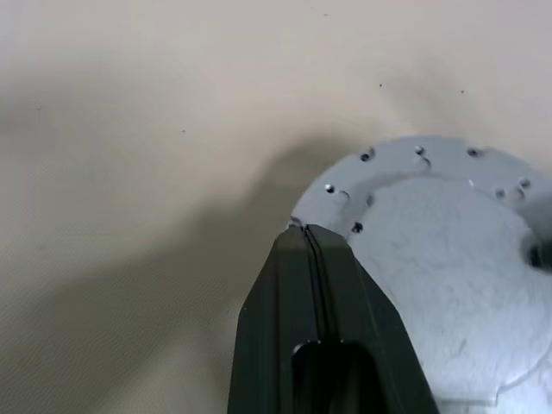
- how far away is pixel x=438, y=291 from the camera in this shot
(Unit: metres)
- 0.088 meters.
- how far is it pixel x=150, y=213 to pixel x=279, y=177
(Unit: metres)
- 0.054 meters.
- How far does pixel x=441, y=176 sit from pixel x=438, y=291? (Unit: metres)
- 0.038 meters.
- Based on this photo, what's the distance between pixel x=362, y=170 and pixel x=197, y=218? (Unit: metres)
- 0.060 meters.
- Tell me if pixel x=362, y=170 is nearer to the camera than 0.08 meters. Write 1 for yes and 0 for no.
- 0
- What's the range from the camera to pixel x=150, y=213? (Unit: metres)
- 0.116 meters.
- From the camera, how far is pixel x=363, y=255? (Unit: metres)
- 0.094 meters.
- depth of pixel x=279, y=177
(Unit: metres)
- 0.142 meters.
